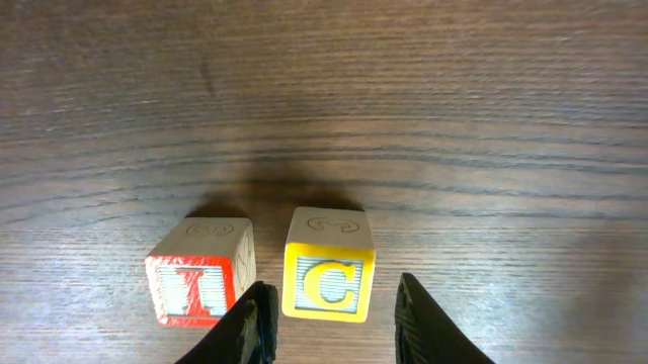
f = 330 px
Operator: How far back from the lens is the cube near 329,262? I need it in millimetres.
Robot: 108 mm
